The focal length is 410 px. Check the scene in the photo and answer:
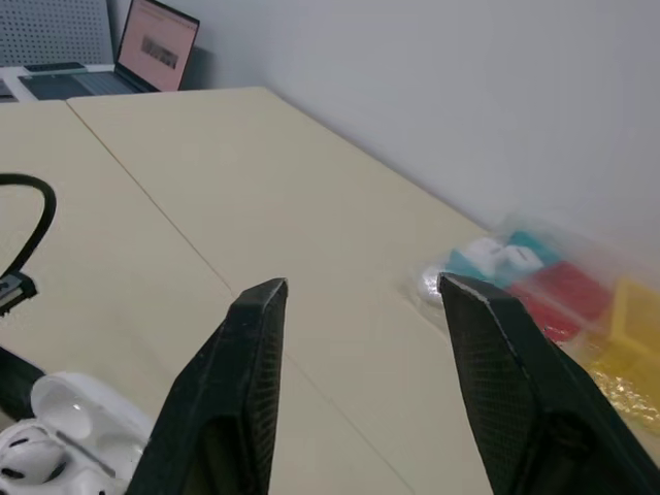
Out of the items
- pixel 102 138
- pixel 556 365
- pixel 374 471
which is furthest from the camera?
pixel 102 138

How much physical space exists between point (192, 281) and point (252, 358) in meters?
0.377

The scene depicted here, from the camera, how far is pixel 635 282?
531 mm

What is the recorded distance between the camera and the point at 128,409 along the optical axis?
0.165 metres

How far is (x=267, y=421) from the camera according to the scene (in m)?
0.072

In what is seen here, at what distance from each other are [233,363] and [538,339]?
50mm

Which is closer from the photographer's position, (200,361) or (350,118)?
(200,361)

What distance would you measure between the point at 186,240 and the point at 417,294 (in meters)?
0.276

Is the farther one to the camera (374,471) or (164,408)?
(374,471)

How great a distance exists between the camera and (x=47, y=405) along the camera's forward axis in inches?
6.28

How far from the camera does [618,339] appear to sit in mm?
380

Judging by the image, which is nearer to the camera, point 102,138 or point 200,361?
point 200,361

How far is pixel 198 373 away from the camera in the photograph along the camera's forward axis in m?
0.066

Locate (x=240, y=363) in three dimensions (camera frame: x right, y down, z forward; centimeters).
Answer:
(-1.4, 1.9, 6.5)

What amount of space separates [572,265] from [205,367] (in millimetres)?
589

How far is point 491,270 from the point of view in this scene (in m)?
0.503

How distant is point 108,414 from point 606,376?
1.393 ft

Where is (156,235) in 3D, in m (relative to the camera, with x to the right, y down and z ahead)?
(-0.194, -0.013, 0.466)

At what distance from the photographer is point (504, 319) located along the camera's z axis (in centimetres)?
7.1

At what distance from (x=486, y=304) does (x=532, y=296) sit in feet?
1.469

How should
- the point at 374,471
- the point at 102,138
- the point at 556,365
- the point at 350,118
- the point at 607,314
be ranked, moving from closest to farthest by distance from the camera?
1. the point at 556,365
2. the point at 374,471
3. the point at 607,314
4. the point at 102,138
5. the point at 350,118

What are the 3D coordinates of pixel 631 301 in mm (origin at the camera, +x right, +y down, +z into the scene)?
(339, 61, 450)

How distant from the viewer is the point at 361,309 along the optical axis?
44.3cm
